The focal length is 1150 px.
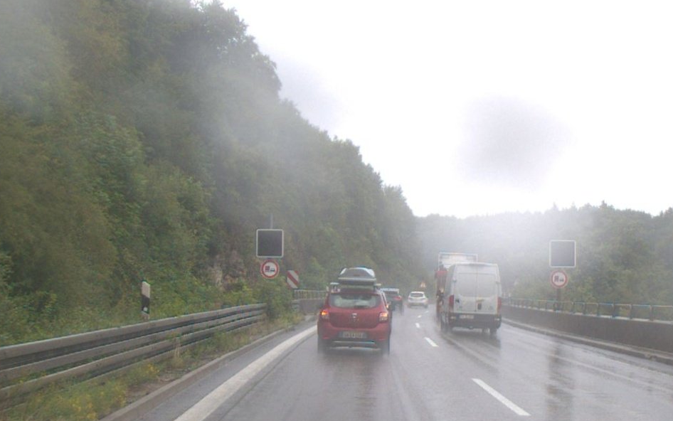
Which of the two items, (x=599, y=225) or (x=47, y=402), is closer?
(x=47, y=402)

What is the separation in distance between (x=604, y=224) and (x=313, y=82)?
1325cm

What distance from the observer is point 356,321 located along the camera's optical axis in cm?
2567

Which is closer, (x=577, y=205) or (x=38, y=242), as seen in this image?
(x=38, y=242)

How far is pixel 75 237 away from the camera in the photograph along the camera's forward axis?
21316 millimetres

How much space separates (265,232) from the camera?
46776 millimetres

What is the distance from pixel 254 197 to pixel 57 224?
2528cm

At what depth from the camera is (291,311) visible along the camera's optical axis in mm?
44430

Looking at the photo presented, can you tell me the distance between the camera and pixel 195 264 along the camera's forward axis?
3842cm

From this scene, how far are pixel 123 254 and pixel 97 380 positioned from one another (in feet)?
61.6

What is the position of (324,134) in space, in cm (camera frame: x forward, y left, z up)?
(4684, 50, 291)

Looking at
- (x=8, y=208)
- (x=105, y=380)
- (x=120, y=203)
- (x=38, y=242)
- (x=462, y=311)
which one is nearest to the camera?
(x=105, y=380)

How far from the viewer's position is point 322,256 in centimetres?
4689

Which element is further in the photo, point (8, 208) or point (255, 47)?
point (255, 47)

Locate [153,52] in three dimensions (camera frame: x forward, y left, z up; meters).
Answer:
(76.63, 11.96, 9.83)

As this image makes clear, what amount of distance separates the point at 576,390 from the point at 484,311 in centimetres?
836

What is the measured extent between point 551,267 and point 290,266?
10904 mm

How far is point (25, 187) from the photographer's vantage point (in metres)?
18.2

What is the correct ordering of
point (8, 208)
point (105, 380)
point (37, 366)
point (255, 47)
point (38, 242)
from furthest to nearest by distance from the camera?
point (255, 47) > point (38, 242) > point (8, 208) > point (105, 380) > point (37, 366)

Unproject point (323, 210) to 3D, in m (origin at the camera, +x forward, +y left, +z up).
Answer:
(46.90, 0.53, -0.02)

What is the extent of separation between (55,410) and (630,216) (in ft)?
128

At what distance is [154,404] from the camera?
557 inches

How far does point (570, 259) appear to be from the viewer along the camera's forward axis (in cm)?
4767
